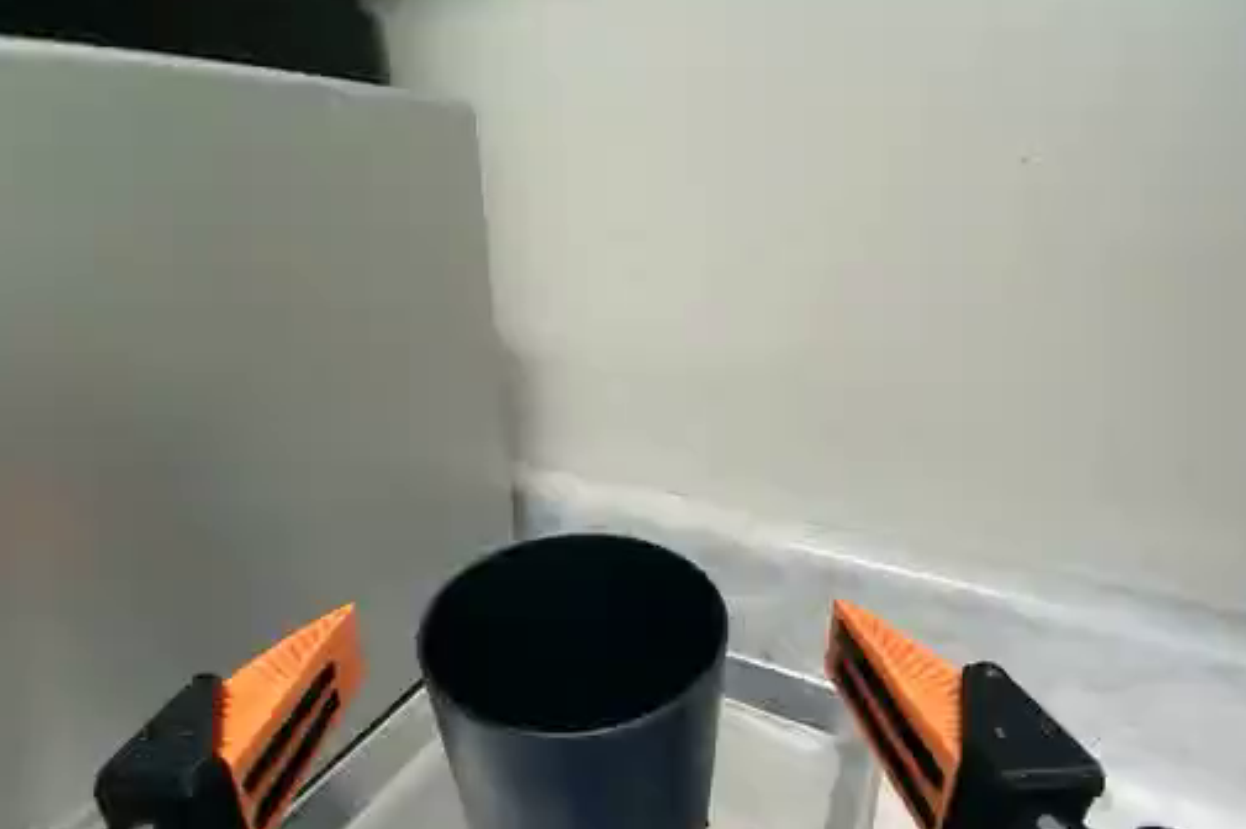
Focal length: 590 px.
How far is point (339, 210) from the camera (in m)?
0.237
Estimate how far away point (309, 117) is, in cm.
21.8
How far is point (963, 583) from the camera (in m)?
0.310
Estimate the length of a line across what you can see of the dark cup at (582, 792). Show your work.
Real span ≈ 6.8 cm
Edges: (458, 780), (706, 804)
Span in pixels = sqrt((706 - 458)^2 + (804 - 780)^2) = 249 px
